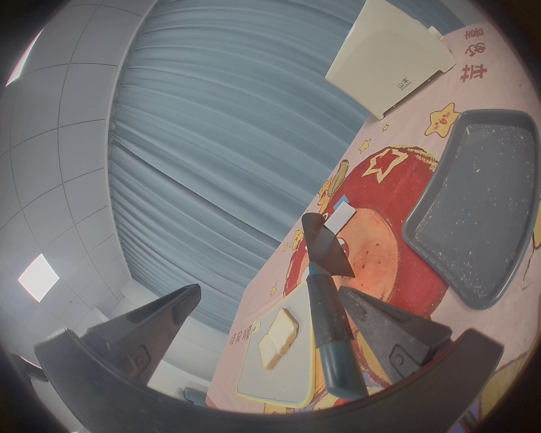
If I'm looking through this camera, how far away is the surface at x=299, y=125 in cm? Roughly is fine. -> About 75 cm.
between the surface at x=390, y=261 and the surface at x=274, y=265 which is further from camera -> The surface at x=274, y=265.
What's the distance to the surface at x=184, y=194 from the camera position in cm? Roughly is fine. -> About 111 cm.
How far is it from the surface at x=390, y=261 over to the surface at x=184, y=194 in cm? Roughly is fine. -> About 131 cm.
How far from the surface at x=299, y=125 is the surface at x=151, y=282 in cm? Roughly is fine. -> About 331 cm.
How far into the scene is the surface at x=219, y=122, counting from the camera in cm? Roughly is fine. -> About 81 cm.
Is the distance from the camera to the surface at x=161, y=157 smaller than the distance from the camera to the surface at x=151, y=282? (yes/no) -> Yes.
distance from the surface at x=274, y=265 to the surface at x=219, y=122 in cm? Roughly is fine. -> About 91 cm.
